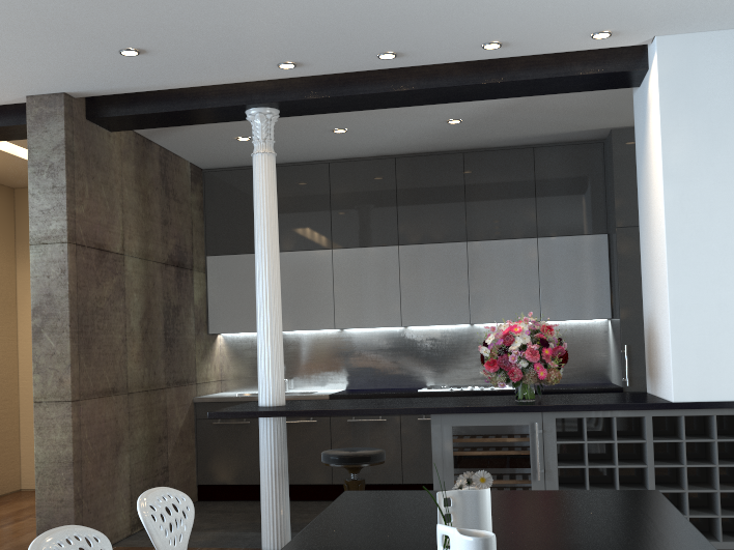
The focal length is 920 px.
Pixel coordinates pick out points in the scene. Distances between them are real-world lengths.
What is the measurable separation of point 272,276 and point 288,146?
2028mm

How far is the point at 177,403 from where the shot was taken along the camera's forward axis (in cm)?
753

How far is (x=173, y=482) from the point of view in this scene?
24.1ft

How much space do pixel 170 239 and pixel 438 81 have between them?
9.47 ft

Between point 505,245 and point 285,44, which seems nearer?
point 285,44

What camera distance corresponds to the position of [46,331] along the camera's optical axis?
18.9ft

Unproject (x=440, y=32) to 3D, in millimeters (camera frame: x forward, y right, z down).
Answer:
(5080, 394, -1315)

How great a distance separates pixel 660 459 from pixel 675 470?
0.12m

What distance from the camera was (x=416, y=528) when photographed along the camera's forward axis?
9.39ft

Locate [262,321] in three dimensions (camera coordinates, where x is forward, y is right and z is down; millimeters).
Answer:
(5977, -682, 305)

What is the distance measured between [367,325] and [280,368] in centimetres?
227

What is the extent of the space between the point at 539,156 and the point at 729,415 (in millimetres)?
3241

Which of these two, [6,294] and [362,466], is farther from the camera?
[6,294]

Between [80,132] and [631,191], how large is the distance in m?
4.27

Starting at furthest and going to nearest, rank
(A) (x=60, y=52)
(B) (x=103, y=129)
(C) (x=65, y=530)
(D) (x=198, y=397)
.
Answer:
1. (D) (x=198, y=397)
2. (B) (x=103, y=129)
3. (A) (x=60, y=52)
4. (C) (x=65, y=530)

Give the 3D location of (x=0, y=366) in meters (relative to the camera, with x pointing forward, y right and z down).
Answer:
(8.60, -3.50, 0.87)

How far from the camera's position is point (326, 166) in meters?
8.33

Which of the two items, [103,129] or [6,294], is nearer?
[103,129]

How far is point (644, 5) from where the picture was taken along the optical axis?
4829 mm

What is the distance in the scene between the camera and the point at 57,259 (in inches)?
228

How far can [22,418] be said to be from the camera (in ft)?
29.1

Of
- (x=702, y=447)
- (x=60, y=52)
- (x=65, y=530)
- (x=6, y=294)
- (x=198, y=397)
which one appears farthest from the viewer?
(x=6, y=294)

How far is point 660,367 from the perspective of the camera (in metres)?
5.54
